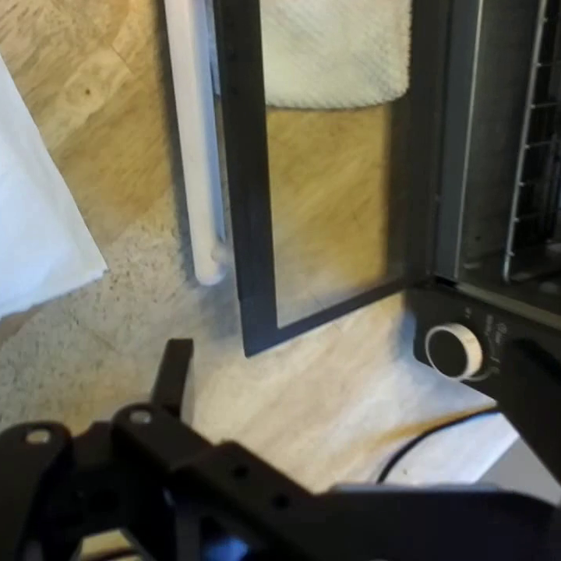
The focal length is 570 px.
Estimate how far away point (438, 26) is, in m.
0.376
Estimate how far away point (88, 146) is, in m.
0.330
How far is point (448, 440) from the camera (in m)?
0.582
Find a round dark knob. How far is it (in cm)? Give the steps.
Pixel: (454, 353)
Edges: (425, 351), (482, 351)
Size in the image = 482 - 425 = 57 px
Physical size ≈ 4.1 cm
Depth = focal length × physical size / size in the image = 570 × 4.1 / 57 = 41.0 cm
